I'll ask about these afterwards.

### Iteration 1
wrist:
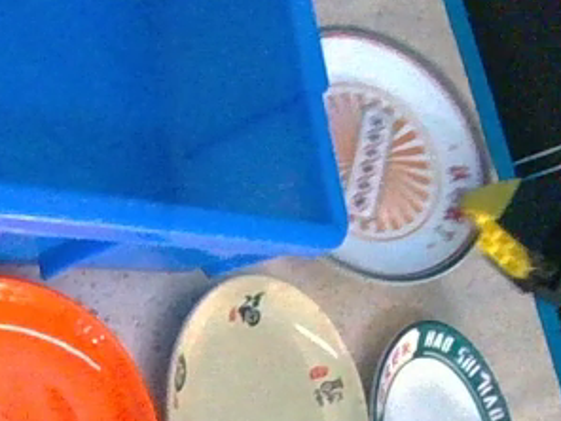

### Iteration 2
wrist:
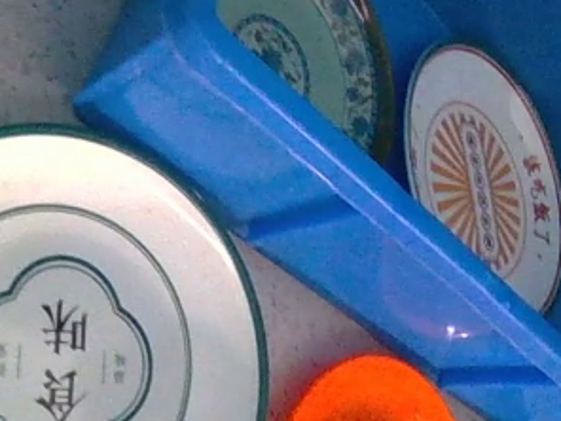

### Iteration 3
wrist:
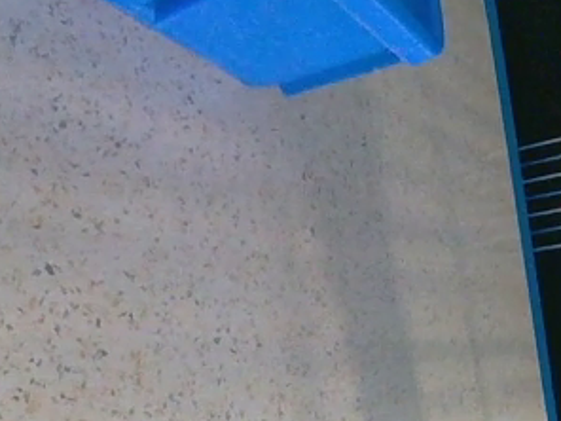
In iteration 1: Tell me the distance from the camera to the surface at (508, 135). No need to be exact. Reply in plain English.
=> Maybe 791 millimeters.

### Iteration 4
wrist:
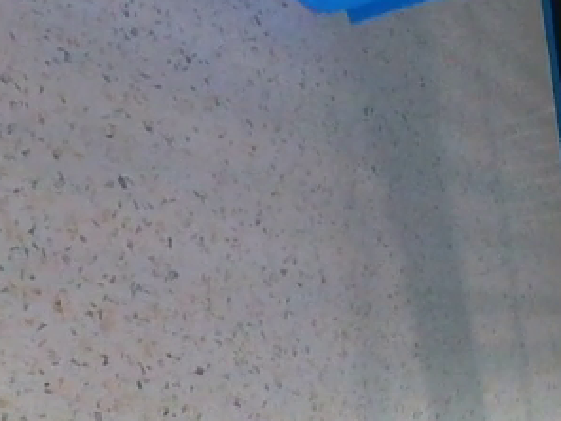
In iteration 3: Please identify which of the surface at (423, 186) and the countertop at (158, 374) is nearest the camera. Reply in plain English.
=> Looks like the countertop at (158, 374).
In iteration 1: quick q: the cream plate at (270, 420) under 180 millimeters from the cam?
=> No
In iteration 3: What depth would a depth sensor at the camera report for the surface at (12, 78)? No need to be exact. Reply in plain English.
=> Somewhere near 264 millimeters.
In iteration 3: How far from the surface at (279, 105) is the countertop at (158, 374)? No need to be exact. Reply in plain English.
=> ~182 millimeters
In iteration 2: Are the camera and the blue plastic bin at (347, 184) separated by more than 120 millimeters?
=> Yes
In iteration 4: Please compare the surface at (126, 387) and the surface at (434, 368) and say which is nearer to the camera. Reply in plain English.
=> The surface at (126, 387) is nearer the lens.
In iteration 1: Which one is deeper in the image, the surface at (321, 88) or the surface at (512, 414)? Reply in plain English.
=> Probably the surface at (512, 414).
